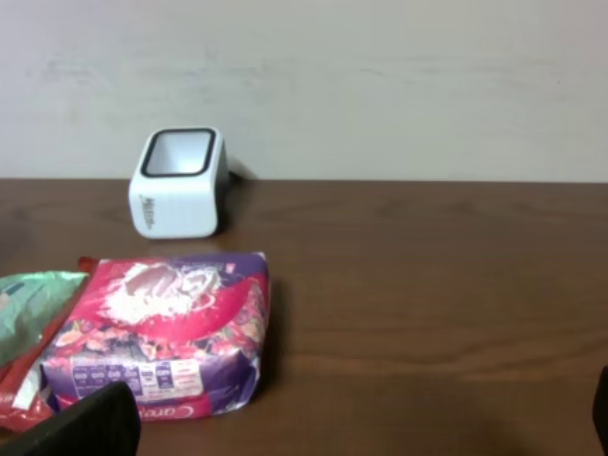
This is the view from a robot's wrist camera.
If the wrist camera were rolled a full turn about its viewing axis before the shot, which side of the white barcode scanner would the green packet at x=21, y=299 appear on, left or right? Answer: Left
If you subtract the horizontal image position of the white barcode scanner from that of the green packet at x=21, y=299, measured from the left edge, is the result positive? Answer: No
Reading the image line by line, starting at the top like a page of text, which of the white barcode scanner or the green packet at x=21, y=299 comes later? Answer: The green packet
